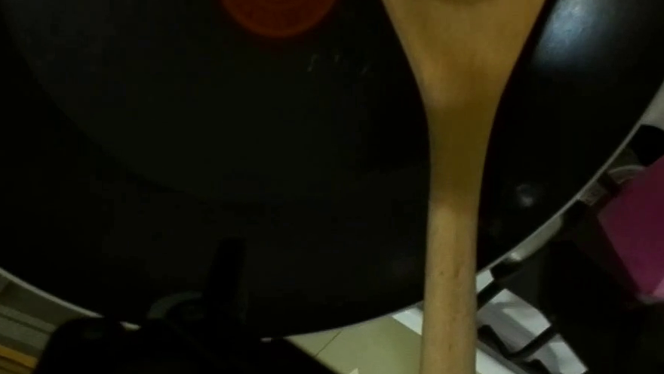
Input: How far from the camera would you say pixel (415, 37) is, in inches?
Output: It's 7.1 in away.
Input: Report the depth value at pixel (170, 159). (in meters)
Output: Looks like 0.216 m.
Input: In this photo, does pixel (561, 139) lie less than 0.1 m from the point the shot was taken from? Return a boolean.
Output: False
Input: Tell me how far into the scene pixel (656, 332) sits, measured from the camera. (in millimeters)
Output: 112 mm, roughly.
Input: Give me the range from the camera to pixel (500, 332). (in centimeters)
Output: I'd estimate 34.5 cm.
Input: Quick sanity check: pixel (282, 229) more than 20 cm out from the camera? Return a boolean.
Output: True
